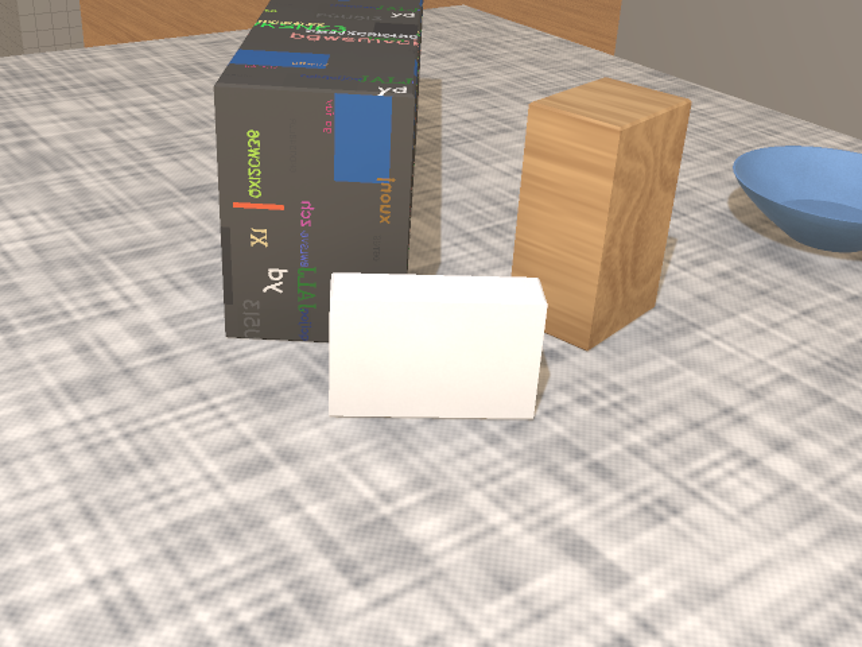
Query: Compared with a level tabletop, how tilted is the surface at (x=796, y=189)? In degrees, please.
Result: 39°
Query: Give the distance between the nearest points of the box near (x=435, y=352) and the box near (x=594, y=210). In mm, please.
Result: 32mm
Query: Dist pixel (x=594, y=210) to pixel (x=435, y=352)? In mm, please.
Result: 68mm
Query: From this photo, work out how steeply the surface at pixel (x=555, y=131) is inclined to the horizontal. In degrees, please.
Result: 90°
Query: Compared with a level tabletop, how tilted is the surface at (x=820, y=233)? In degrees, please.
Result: 42°
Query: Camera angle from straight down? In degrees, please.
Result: 61°
